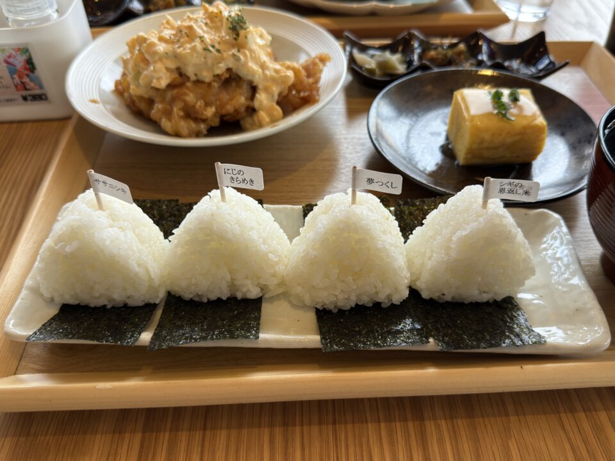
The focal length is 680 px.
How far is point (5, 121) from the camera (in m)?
0.522
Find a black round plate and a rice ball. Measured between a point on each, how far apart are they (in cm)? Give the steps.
Black round plate: pixel (432, 153), depth ≈ 47.7 cm
Rice ball: pixel (102, 255), depth ≈ 35.6 cm
Difference across the image ≈ 20.7 cm
Depth difference = 47.7 - 35.6 = 12.1 cm
Straight-line distance = sqrt(difference across the image^2 + depth difference^2) = sqrt(20.7^2 + 12.1^2) = 24.0 cm
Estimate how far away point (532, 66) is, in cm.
57.3
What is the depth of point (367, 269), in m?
0.361
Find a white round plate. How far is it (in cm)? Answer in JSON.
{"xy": [137, 127], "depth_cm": 47.2}
